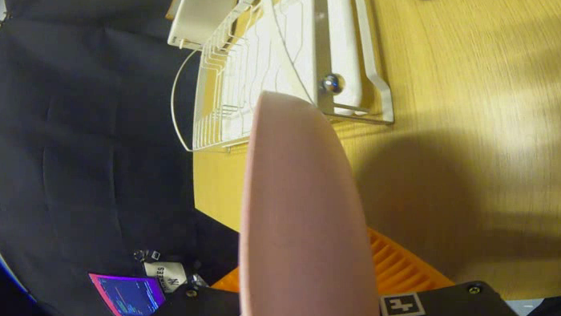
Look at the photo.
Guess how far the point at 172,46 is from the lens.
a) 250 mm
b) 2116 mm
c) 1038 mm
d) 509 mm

c

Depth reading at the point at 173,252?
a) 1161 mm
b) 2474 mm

a

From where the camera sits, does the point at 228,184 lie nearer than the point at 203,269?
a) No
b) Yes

b

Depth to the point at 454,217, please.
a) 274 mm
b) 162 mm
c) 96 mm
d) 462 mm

b

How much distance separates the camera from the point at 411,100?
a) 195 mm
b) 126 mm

a

